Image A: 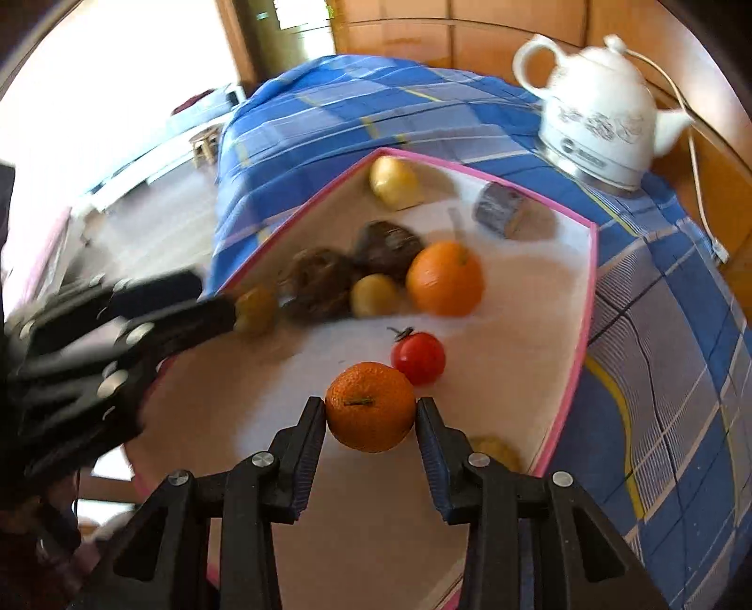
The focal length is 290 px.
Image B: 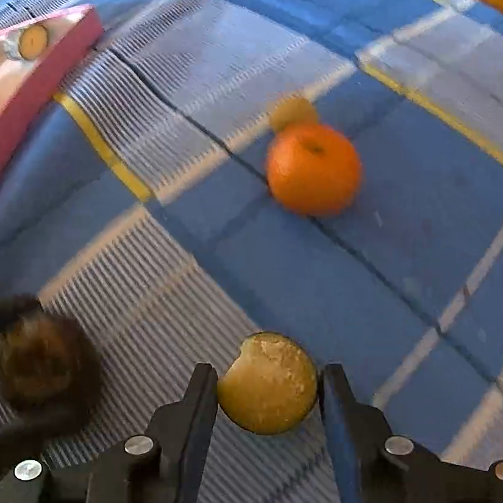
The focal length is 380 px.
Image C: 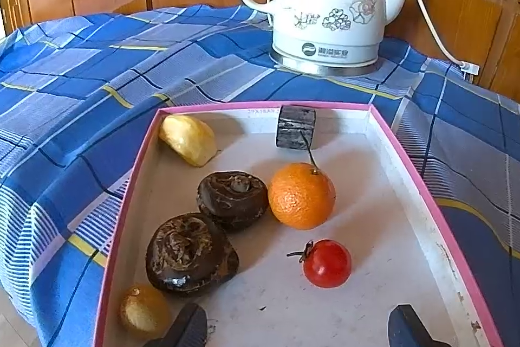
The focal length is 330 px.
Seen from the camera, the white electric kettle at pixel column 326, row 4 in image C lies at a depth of 32.8 centimeters.
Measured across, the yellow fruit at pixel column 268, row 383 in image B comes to 2.9 centimeters.
